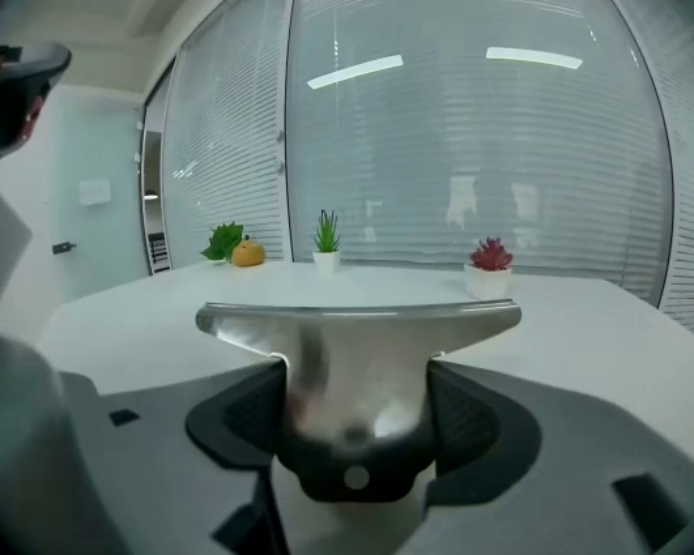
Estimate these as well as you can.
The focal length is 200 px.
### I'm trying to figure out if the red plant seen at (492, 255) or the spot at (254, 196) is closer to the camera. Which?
The red plant seen at (492, 255).

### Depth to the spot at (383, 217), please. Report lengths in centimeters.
About 43.1 centimeters.

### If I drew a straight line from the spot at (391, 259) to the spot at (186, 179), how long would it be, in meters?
About 1.057 meters.

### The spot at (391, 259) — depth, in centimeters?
About 45.0 centimeters.

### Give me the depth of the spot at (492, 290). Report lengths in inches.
About 9.0 inches.

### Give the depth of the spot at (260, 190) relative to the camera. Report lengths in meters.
About 0.564 meters.

